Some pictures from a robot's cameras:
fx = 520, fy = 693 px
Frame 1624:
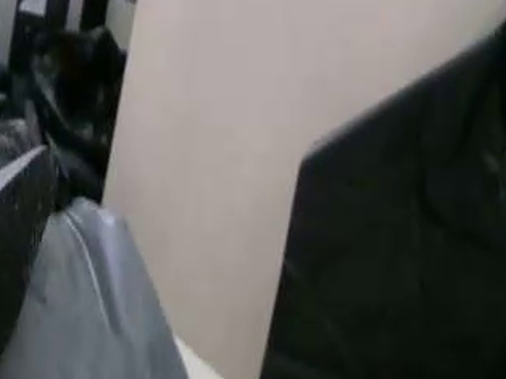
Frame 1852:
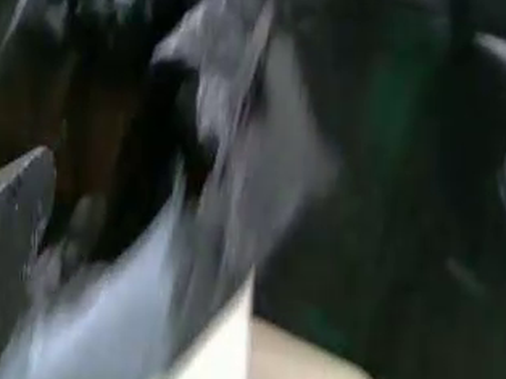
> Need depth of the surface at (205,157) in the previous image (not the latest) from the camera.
66.1cm
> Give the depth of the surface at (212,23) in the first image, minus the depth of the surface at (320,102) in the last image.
24.2cm
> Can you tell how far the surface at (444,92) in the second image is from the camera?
39.2cm
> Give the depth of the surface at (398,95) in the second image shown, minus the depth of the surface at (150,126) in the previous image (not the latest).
-35.4cm
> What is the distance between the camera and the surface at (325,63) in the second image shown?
41.6cm
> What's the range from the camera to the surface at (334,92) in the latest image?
42.1cm
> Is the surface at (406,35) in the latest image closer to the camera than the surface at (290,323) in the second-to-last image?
yes
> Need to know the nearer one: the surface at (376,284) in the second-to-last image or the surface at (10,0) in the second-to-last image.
the surface at (376,284) in the second-to-last image
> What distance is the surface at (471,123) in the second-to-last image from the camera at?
39.2cm
